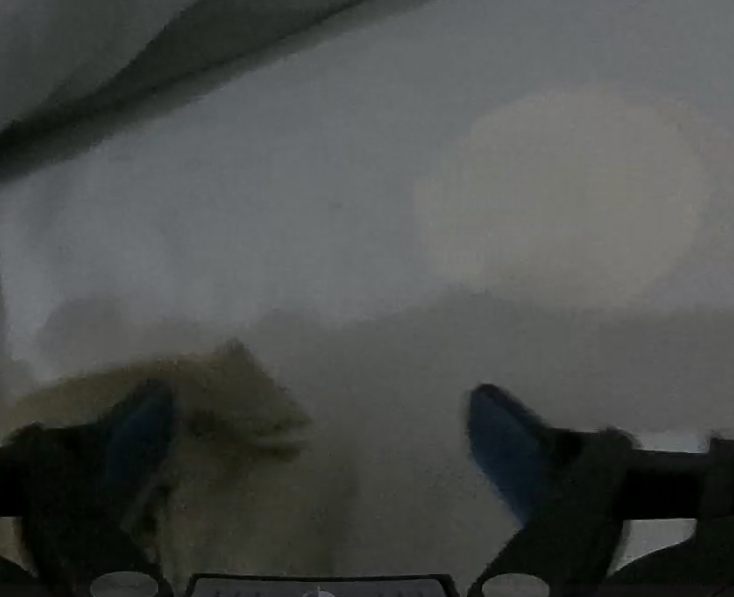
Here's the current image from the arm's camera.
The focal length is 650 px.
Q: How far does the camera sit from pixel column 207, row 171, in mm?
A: 245
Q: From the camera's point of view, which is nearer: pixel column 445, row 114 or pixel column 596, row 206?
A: pixel column 596, row 206
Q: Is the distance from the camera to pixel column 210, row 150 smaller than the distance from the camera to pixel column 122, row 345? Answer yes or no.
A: No.
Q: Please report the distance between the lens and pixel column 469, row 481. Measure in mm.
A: 152
